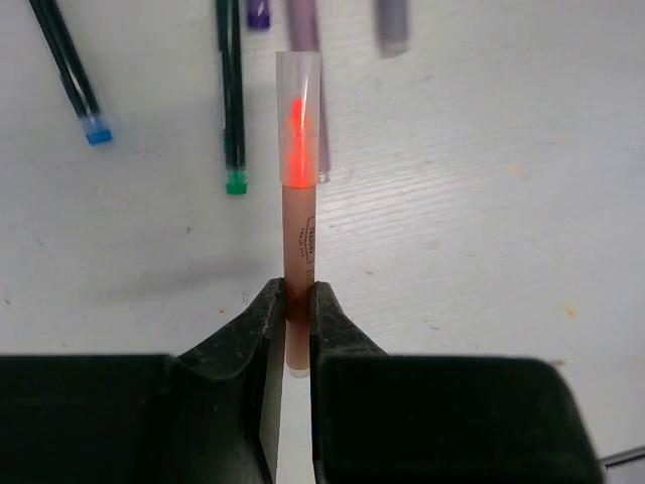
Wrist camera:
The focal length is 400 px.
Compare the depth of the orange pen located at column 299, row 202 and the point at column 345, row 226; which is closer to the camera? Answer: The orange pen located at column 299, row 202.
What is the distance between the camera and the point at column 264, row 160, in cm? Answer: 18.2 centimeters.
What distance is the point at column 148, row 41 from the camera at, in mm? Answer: 158 millimeters.
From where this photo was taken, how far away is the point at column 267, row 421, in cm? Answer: 9.4 centimeters.
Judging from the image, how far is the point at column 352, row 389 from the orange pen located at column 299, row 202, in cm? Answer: 9.3 centimeters.
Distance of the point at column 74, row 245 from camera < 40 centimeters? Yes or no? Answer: Yes.
